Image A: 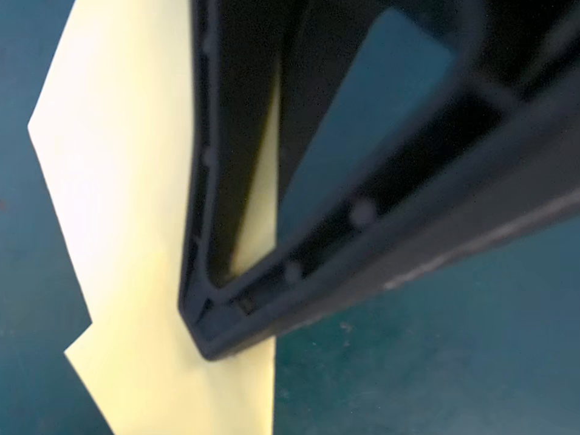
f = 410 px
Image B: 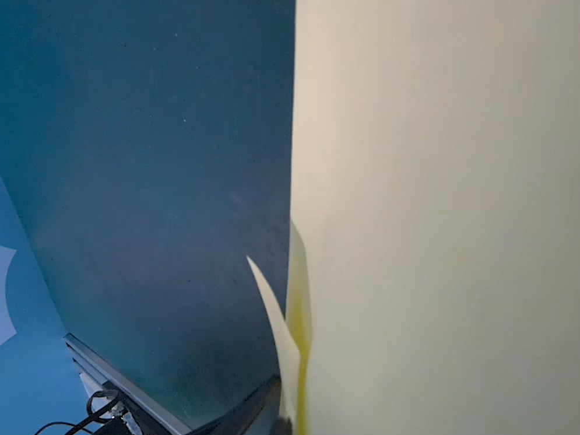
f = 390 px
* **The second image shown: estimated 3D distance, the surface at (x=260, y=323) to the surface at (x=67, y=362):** 0.65 m.
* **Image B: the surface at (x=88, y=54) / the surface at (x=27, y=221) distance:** 0.44 m.
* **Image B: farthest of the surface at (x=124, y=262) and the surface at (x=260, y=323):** The surface at (x=124, y=262).
